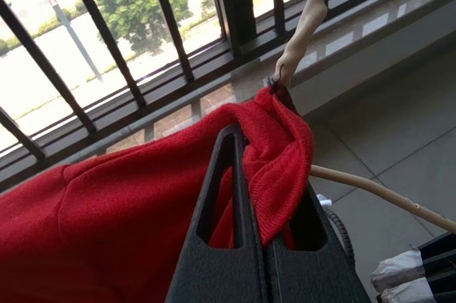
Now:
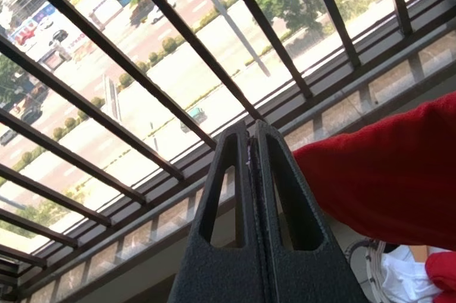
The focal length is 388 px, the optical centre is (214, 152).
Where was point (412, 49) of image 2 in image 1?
[196, 94]
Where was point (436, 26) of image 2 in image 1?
[217, 76]
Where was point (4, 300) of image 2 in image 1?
out of view
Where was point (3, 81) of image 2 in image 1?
out of view
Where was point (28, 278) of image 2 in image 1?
out of view
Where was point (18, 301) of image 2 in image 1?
out of view
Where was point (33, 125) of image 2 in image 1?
out of view
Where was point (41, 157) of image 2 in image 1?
out of view
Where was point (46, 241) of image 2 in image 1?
out of view
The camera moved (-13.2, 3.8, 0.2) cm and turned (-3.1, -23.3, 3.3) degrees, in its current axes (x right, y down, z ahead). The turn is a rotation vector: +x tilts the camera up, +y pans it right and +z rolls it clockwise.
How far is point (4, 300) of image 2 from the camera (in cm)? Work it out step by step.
Match in image 1: out of view, so can't triangulate
Depth by eye ≈ 116.3 cm
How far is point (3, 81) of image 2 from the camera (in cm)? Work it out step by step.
Match in image 1: out of view, so can't triangulate
Depth by eye ≈ 72.2 cm
